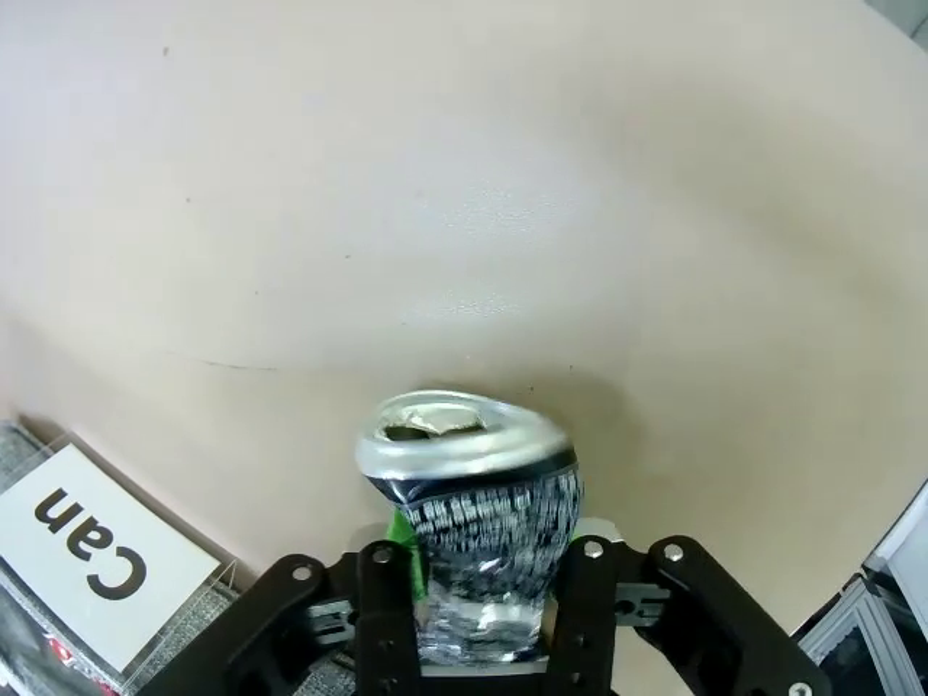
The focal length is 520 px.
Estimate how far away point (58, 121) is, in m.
0.171
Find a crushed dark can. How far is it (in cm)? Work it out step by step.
Pixel: (479, 470)
Opposite edges: (418, 542), (581, 489)
Apparent span = √((581 − 418)² + (542 − 489)²) = 171 px
Actual span ≈ 3.7 cm
Distance = focal length × actual span / apparent span = 520 × 3.7 / 171 = 11.3 cm
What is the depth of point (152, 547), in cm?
19.9
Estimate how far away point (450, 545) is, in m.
0.108
